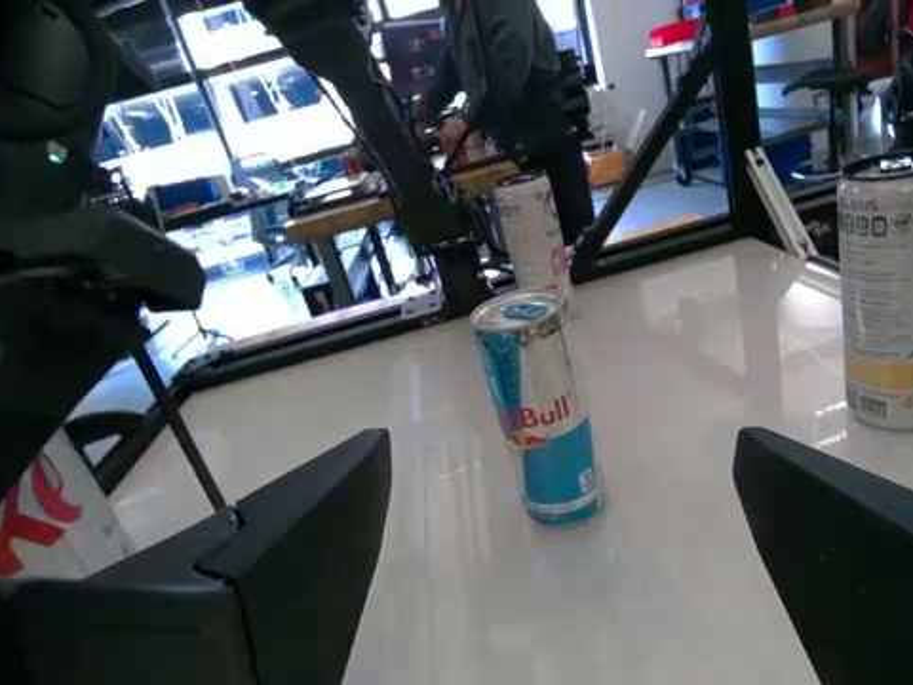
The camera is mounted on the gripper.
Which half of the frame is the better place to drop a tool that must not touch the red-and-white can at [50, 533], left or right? right
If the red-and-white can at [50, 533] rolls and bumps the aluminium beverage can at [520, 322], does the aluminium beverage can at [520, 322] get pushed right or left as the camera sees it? right
